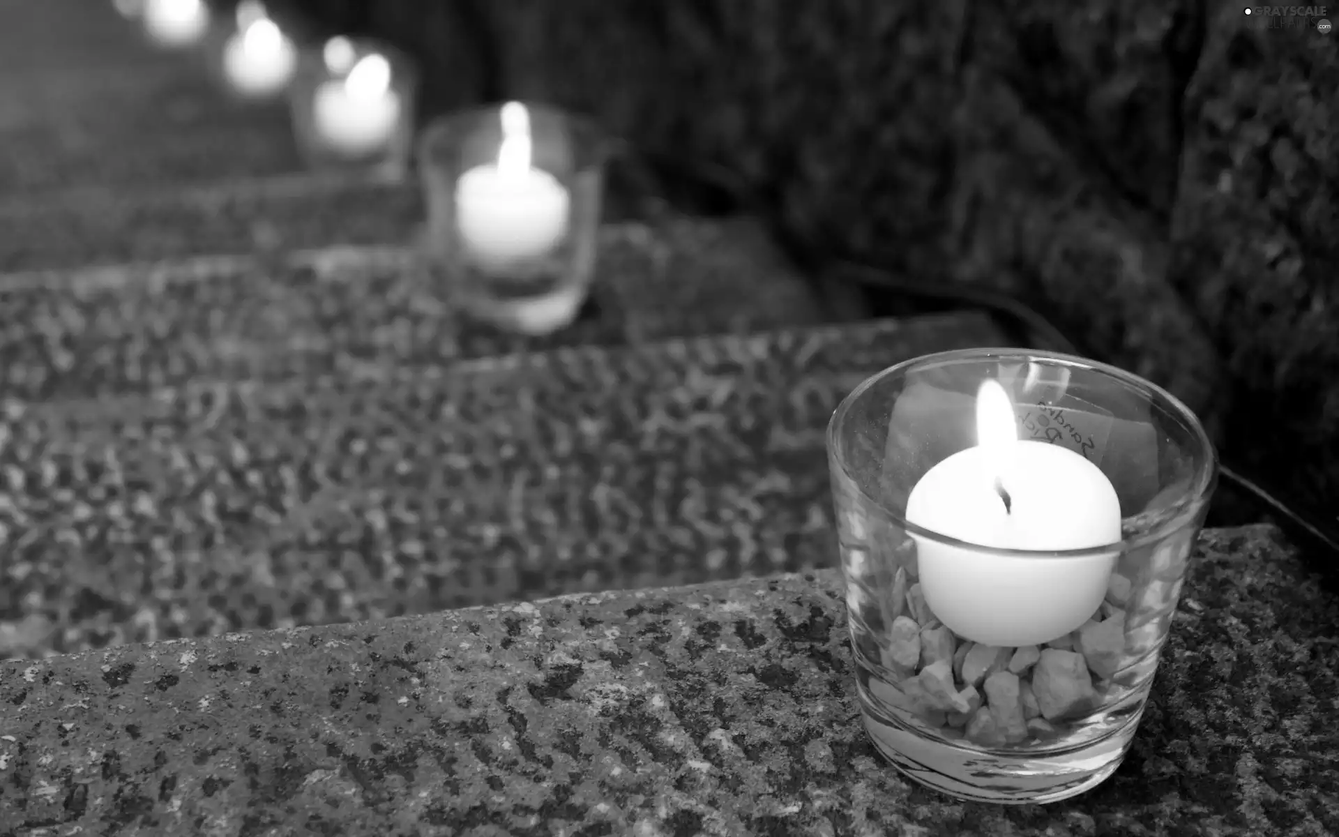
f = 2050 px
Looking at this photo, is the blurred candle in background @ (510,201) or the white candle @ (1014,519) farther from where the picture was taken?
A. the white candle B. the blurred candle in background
B
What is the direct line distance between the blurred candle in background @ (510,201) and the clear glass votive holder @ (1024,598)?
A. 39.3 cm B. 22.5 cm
A
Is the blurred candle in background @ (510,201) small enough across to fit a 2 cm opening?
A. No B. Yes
A
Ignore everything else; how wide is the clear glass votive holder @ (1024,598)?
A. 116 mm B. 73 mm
B
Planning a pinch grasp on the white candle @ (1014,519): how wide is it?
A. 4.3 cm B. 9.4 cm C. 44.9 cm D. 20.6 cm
A
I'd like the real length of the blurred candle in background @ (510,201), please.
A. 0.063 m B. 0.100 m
A
